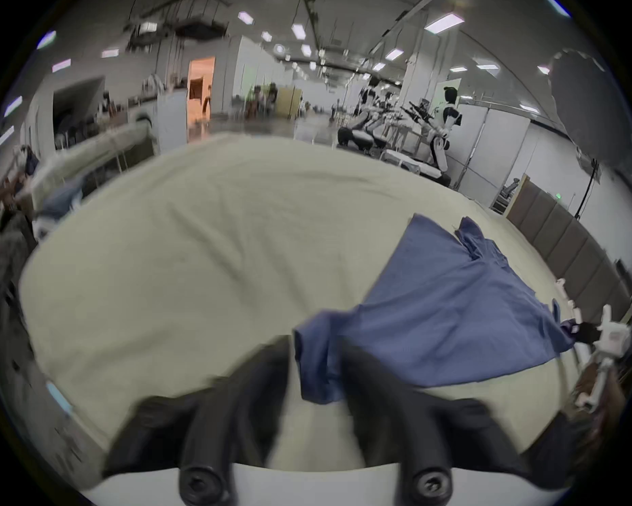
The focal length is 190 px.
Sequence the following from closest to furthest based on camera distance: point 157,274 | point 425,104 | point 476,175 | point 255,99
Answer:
point 157,274 < point 476,175 < point 425,104 < point 255,99

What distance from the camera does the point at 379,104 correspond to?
2917 millimetres

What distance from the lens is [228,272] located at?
0.224 meters

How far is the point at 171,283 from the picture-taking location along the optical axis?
19.1 centimetres

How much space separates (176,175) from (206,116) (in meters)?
7.570

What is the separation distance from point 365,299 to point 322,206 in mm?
223

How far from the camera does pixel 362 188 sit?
1.681 ft

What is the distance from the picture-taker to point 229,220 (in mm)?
299

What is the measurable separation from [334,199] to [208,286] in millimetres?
318

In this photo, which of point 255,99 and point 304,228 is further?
point 255,99

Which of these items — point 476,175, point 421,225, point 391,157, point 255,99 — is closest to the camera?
point 421,225

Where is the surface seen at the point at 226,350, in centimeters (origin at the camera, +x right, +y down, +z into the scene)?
(-8.6, 9.3, 15.6)

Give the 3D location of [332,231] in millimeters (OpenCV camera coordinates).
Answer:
(28, -38, 328)

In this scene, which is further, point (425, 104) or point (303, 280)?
point (425, 104)

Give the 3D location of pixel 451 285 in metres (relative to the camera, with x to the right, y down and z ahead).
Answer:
(0.196, 0.047, 0.234)

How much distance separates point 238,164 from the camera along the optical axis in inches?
19.59

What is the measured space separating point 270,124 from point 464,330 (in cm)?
604.1

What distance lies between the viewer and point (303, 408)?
130mm

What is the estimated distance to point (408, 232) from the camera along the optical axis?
371mm

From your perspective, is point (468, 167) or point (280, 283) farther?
point (468, 167)

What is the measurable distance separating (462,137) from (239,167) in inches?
164.91

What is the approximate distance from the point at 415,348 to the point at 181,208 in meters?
0.418

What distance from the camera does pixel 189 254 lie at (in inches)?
9.03
